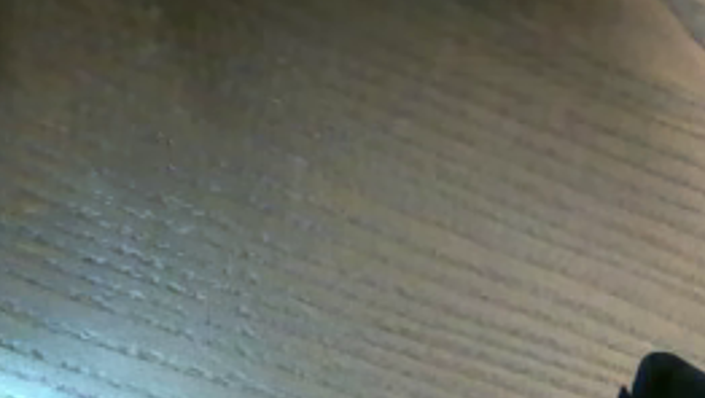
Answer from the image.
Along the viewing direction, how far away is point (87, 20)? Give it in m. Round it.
Approximately 0.13 metres.

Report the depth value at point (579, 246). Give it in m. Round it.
Approximately 0.17 metres.

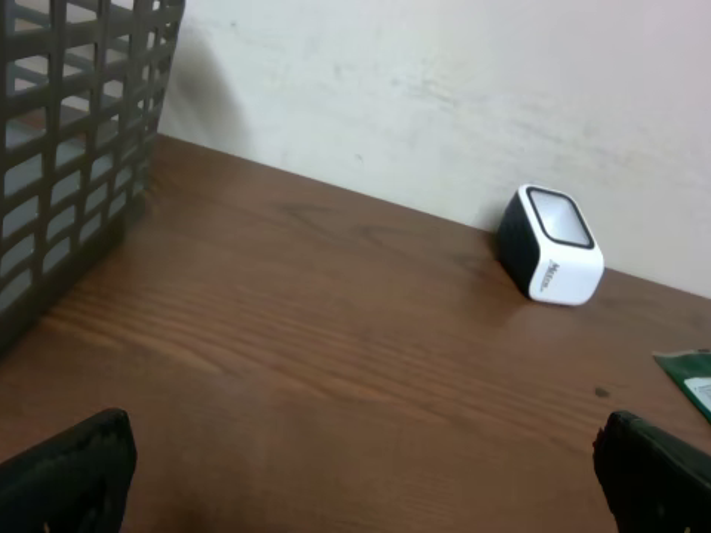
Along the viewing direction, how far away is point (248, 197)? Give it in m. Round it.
Approximately 0.52 metres.

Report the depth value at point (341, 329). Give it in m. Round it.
Approximately 0.38 metres.

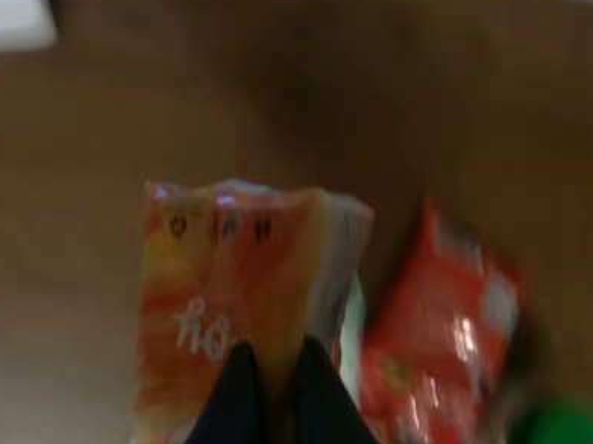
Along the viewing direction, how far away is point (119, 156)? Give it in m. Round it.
Approximately 0.35 metres.

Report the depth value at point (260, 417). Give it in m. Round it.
Approximately 0.08 metres.

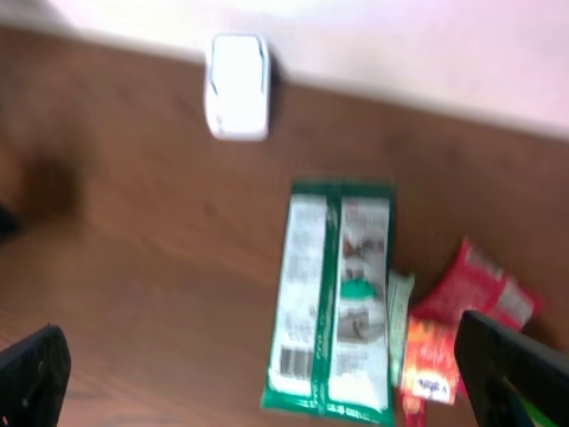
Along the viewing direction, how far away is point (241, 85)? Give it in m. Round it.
Approximately 0.54 metres.

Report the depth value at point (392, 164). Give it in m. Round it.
Approximately 0.58 metres.

